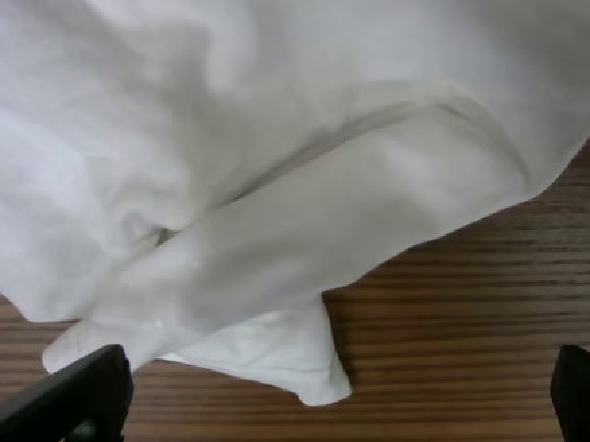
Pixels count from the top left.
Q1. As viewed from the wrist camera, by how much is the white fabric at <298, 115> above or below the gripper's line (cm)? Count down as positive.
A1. -4.2

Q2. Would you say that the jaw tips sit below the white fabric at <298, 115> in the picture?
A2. yes

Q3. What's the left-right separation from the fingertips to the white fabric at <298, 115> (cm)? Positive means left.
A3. 1.3

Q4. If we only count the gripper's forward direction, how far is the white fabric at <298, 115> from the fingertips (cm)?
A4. 5.6

